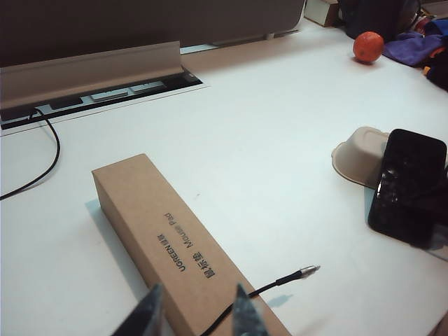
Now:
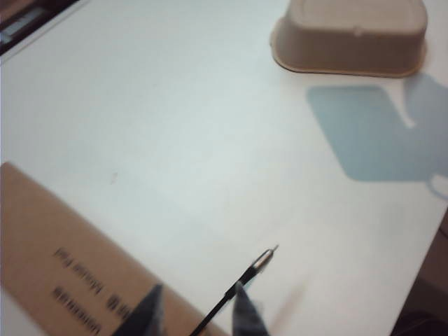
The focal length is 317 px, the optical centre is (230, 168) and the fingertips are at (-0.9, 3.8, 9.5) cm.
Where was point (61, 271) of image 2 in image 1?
[167, 226]
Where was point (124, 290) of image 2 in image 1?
[205, 252]
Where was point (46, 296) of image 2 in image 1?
[153, 236]
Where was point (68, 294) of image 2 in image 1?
[167, 241]
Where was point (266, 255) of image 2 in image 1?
[311, 268]
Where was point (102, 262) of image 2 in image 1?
[195, 230]
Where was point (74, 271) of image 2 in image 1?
[175, 229]
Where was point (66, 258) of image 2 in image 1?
[171, 220]
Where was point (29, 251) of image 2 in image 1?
[147, 207]
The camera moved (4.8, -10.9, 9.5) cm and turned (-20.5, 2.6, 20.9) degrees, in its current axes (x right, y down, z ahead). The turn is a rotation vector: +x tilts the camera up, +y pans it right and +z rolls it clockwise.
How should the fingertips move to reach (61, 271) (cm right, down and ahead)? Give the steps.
Match in image 1: (167, 226)
Lens distortion: small
Corrected for the turn = (167, 226) rotated by (20.5, -2.6, -20.9) degrees = (157, 135)
Parallax in y = 135 - 271 = -136 px
Pixels from centre = 135 - 168 = -33 px
Depth = (focal length * move down - pixels from centre * move ahead) / parallax = (317 * (-10.9) - (-33) * 9.5) / (-136) = (-3455.3 - (-313.5)) / (-136) = -3141.8 / (-136) = 23.1 cm
Right of the camera: about -12.1 cm
Down from the camera: about 7.5 cm
From the fingertips = (right, down, depth) - fingertips = (-12.1, 7.5, 23.1) - (-0.9, 3.8, 9.5) = (-11.2, 3.7, 13.6) cm
Between the fingers? no
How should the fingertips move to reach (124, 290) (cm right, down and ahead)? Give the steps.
Match in image 1: (205, 252)
Lens distortion: small
Corrected for the turn = (205, 252) rotated by (20.5, -2.6, -20.9) degrees = (202, 145)
Parallax in y = 145 - 290 = -145 px
Pixels from centre = 145 - 168 = -23 px
Depth = (focal length * move down - pixels from centre * move ahead) / parallax = (317 * (-10.9) - (-23) * 9.5) / (-145) = (-3455.3 - (-218.5)) / (-145) = -3236.8 / (-145) = 22.3 cm
Right of the camera = (x - centre x) * depth / focal length = (124 - 230) * 22.3 / 317 = -7.5 cm
Down from the camera = (y - centre y) * depth / focal length = (290 - 168) * 22.3 / 317 = 8.6 cm
From the fingertips = (right, down, depth) - fingertips = (-7.5, 8.6, 22.3) - (-0.9, 3.8, 9.5) = (-6.6, 4.8, 12.8) cm
Between the fingers? no
